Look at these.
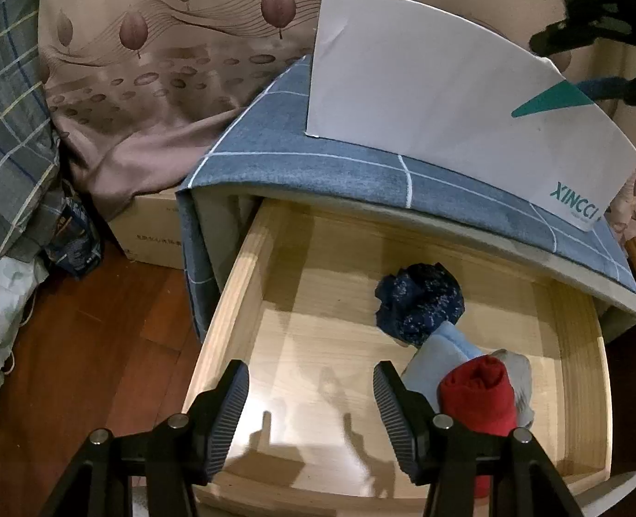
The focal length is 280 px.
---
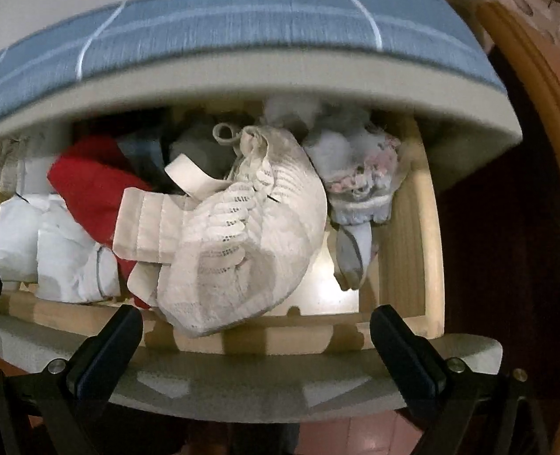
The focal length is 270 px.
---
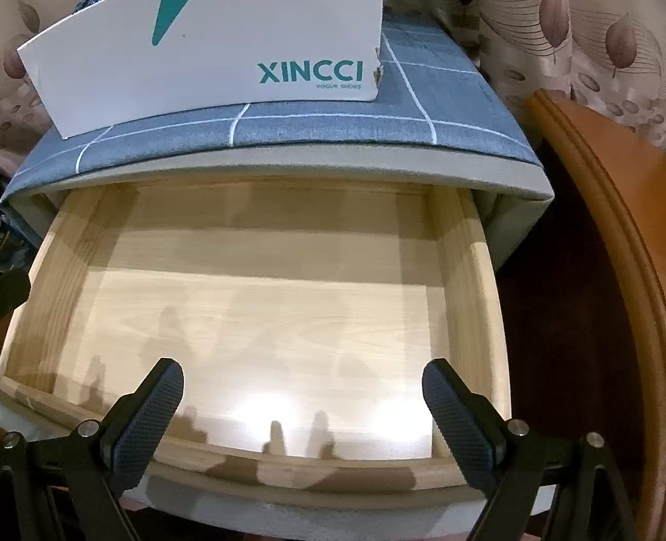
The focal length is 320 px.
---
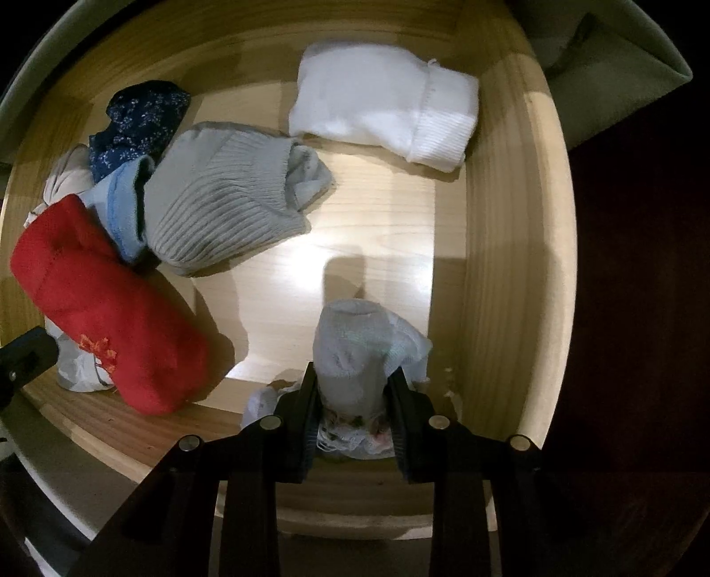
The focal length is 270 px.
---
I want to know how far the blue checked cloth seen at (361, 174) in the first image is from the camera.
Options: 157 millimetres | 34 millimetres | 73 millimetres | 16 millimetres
157 millimetres
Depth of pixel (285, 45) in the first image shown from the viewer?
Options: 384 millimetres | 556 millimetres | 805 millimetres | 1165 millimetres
384 millimetres
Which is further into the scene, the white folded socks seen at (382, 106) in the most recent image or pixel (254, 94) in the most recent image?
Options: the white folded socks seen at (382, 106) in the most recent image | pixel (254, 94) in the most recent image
pixel (254, 94) in the most recent image
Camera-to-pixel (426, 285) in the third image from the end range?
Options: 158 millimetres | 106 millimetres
158 millimetres
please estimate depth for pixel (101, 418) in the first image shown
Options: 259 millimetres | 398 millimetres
398 millimetres
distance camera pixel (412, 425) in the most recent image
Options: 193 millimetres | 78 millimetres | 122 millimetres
78 millimetres
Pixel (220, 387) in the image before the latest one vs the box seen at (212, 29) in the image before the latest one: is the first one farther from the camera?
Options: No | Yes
Yes
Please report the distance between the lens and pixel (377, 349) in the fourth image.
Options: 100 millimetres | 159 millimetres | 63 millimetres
100 millimetres
